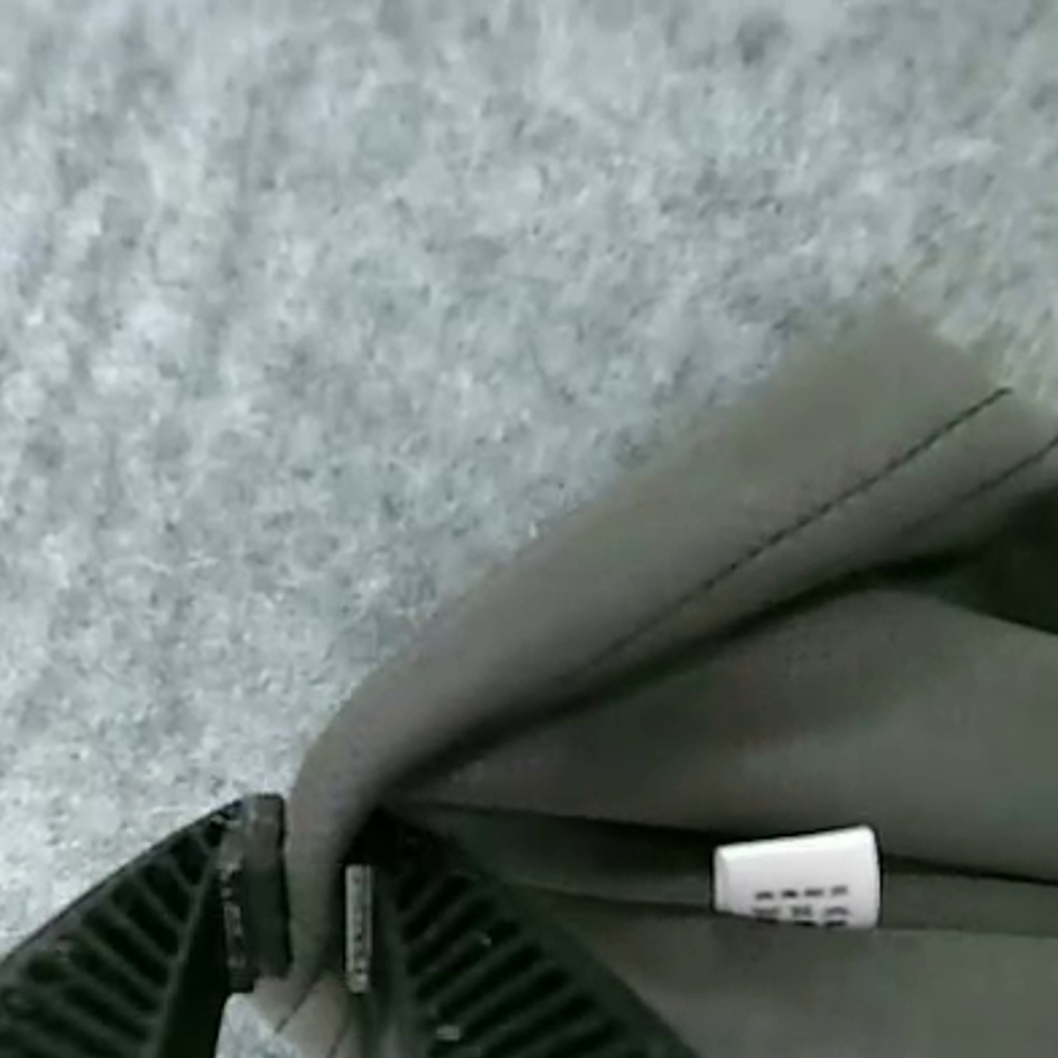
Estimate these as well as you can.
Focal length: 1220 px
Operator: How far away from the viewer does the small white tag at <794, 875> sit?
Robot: It's about 13.5 cm away.
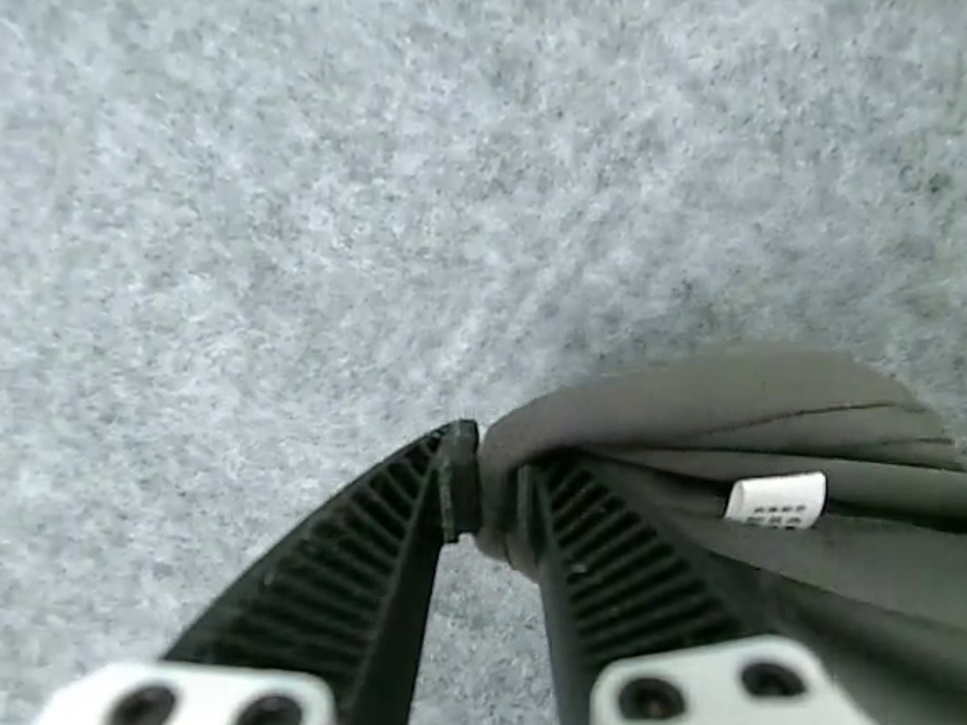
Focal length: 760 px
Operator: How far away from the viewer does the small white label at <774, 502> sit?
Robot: It's about 14.0 cm away.
